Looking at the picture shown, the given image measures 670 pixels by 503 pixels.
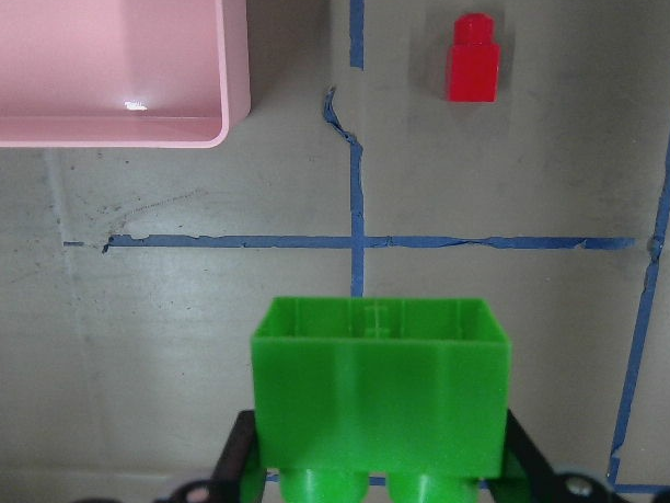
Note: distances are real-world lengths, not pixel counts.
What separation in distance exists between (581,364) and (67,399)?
0.471 meters

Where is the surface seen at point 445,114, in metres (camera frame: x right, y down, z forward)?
(0.082, -0.103, 0.381)

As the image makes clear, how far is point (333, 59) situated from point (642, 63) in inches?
8.71

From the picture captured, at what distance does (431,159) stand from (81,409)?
39.7 centimetres

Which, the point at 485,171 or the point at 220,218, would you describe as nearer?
the point at 485,171

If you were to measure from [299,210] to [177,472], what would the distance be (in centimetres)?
29.5

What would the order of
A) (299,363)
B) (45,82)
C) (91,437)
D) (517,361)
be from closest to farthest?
(299,363), (45,82), (517,361), (91,437)

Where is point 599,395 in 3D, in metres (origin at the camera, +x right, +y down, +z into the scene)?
(0.232, 0.126, 0.447)

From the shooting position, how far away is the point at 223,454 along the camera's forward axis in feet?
0.416

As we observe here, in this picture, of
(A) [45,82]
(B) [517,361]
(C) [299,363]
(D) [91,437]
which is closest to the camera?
(C) [299,363]

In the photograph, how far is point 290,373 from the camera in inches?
4.81

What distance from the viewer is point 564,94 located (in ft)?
1.220

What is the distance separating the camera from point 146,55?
378mm

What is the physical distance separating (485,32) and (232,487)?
0.324 meters

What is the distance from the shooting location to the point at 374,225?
0.411m

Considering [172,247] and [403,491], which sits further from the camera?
[172,247]

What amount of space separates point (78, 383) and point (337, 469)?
0.430m

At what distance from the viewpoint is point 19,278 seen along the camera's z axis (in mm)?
446

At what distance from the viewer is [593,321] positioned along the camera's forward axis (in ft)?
1.396

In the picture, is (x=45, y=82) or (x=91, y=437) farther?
(x=91, y=437)

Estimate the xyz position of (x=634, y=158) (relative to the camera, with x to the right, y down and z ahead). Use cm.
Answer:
(22.6, -7.0, 38.3)

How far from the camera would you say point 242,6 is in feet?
1.138

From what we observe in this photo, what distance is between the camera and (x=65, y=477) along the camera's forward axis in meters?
0.513
